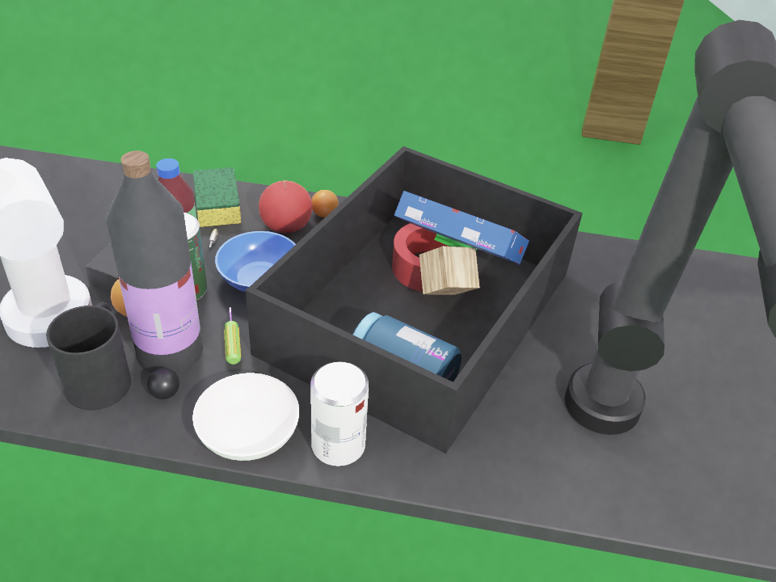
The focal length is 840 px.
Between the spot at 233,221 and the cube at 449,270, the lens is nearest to the cube at 449,270.
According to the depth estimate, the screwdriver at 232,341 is 113 centimetres from the camera.
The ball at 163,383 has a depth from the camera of 105 centimetres.
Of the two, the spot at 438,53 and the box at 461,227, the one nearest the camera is the box at 461,227.
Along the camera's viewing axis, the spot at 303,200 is 129 centimetres out.
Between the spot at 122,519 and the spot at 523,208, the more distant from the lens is the spot at 122,519.
